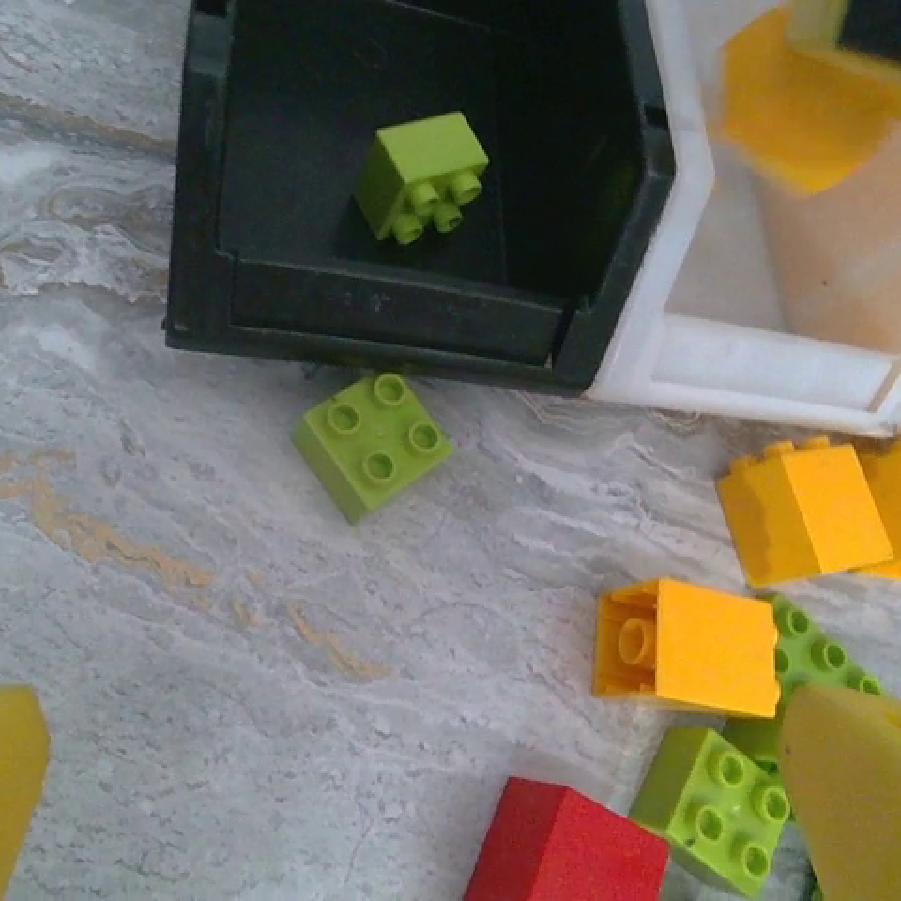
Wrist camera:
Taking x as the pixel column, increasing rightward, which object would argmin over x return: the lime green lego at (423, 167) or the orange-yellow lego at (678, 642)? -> the lime green lego
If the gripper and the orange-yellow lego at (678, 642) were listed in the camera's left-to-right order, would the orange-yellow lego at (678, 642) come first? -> no
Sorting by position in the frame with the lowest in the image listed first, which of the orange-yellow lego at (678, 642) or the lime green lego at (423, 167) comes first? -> the orange-yellow lego
